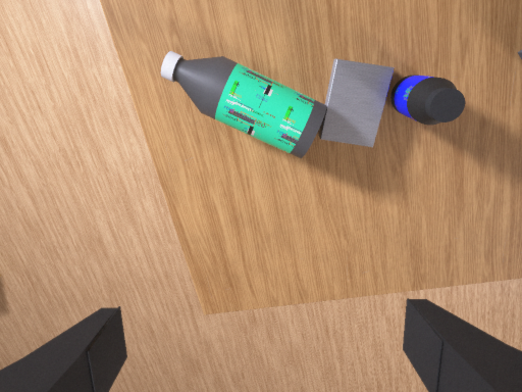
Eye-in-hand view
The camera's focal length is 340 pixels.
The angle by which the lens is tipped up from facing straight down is 22°.
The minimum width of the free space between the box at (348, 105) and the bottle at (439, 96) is 1.1 cm.
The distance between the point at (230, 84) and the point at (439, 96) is 19.9 cm.
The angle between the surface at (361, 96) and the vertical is 90°.
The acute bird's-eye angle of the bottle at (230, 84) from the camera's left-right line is 24°.
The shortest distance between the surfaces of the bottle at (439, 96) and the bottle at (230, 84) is 7.9 cm.
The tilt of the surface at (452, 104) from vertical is 90°.
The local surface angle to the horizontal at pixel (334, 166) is 0°.
